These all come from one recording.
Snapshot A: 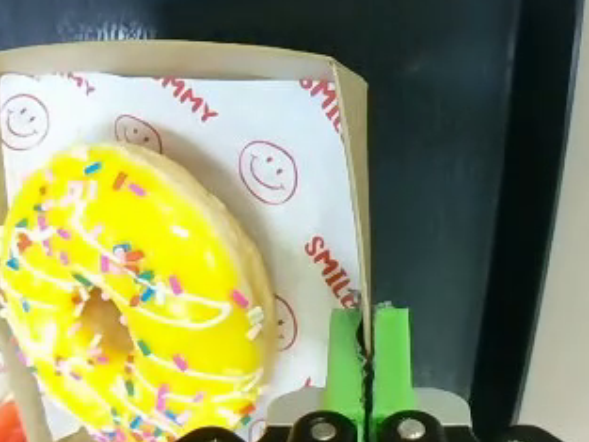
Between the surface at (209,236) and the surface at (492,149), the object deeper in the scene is the surface at (492,149).
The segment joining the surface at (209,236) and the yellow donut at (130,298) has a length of 2.9 cm.
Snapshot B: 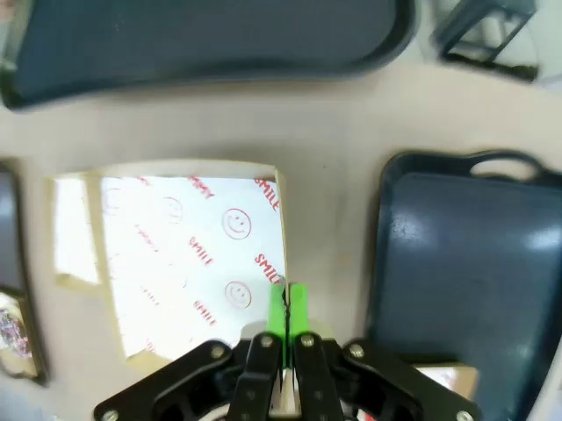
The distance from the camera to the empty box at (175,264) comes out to 31.0 cm.
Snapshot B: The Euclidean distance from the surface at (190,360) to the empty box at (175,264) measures 23.1 cm.
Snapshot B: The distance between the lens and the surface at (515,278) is 30.0 cm.
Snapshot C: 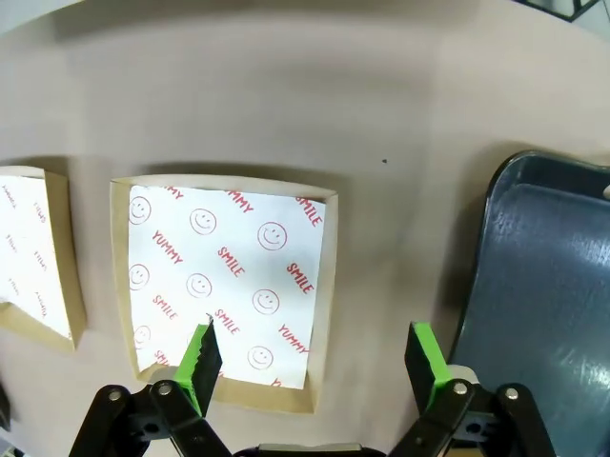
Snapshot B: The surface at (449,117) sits 29.3 cm from the camera.
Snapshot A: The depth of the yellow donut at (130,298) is 16.8 cm.
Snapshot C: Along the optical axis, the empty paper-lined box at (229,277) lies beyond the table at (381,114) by 3.2 cm.
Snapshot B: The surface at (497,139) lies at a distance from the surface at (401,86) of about 12.5 cm.
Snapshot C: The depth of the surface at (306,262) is 20.9 cm.
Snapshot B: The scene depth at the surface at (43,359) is 39.7 cm.
